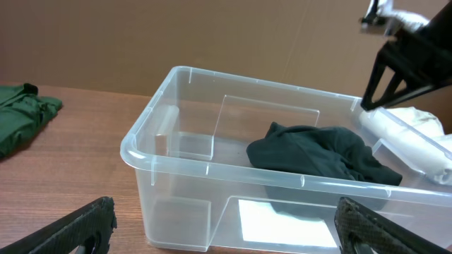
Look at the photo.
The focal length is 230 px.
Compared with the jaws, the white cloth at (417,140) is off to the right.
If you compare the container at (219,203) and the green cloth at (29,110), the one nearest the gripper jaws is the container.
The gap between the jaw tips and the black garment at (322,152) is about 31.1 cm.
Depth-wise, along the approach, the white cloth at (417,140) lies in front of the fingers by 21.4 cm.
